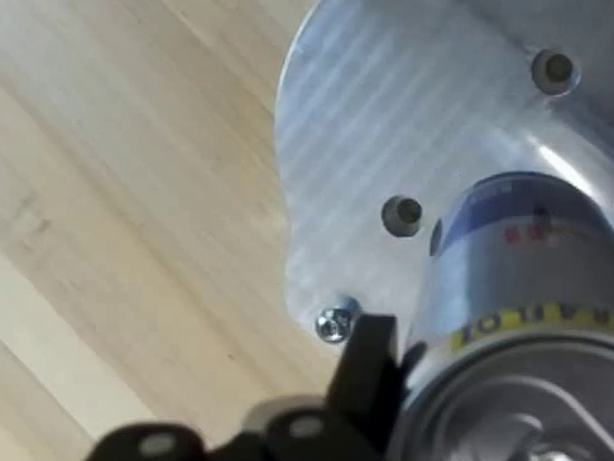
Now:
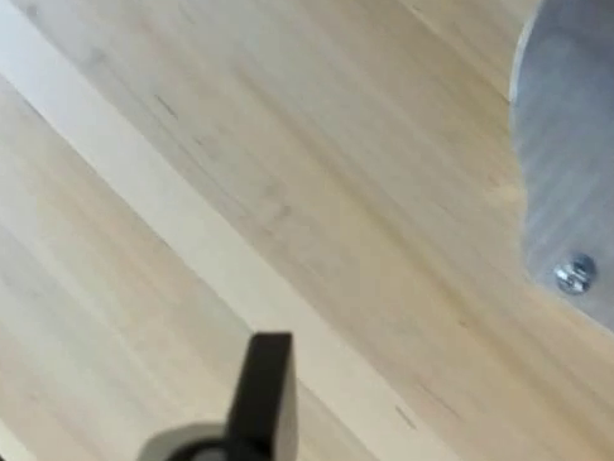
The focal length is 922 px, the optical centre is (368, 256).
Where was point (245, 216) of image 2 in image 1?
[4, 229]
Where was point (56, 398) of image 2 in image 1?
out of view
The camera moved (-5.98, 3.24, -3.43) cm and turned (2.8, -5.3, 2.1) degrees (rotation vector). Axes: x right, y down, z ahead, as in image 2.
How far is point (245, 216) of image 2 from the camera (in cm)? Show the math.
Same point in image 1: (4, 229)
Lens distortion: small
With the camera's turn undone = (4, 229) rotated by (-2.8, 5.3, -2.1) degrees = (99, 286)
Shift in x = 99 − 245 = -146 px
Pixels from centre = 99 − 368 = -269 px
Depth = (focal length × move right − pixels from centre × move ahead) ÷ shift = (922 × (-5.98) − (-269) × (-3.43)) ÷ (-146) = (-5513.56 − 922.67) ÷ (-146) = -6436.23 ÷ (-146) = 44.1 cm
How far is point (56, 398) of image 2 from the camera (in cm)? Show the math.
Same point in image 1: out of view, so can't triangulate
Depth by eye ≈ 51.5 cm
